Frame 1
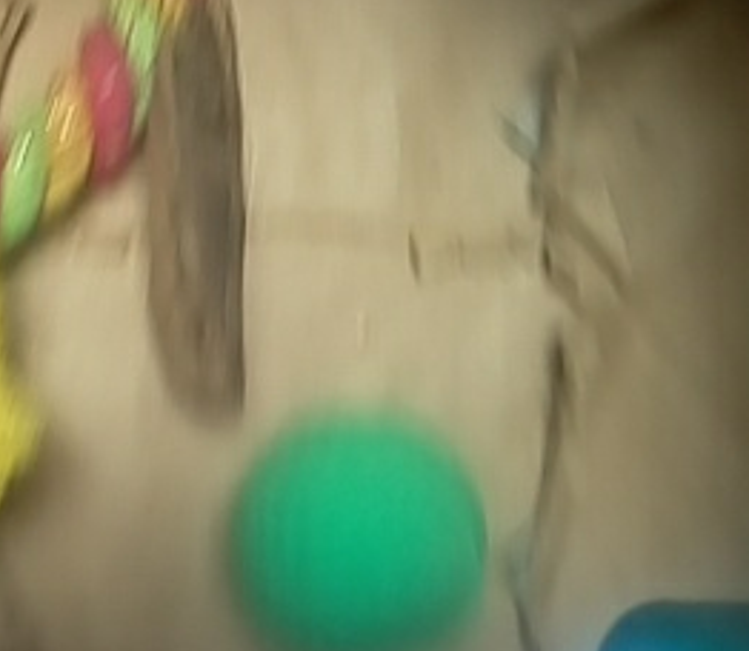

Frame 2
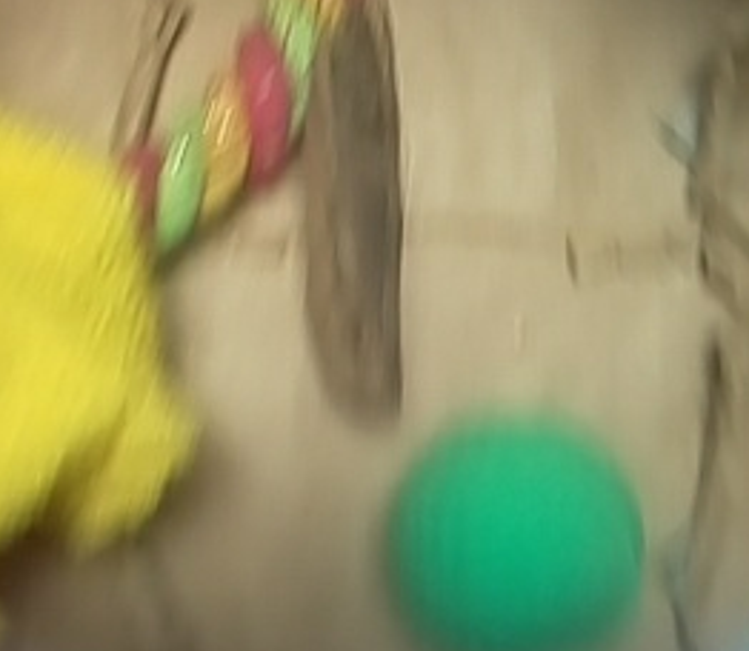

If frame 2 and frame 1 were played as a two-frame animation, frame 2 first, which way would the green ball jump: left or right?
Left.
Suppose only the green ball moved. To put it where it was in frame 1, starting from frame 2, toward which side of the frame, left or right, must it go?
Left.
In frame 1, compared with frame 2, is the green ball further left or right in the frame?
Left.
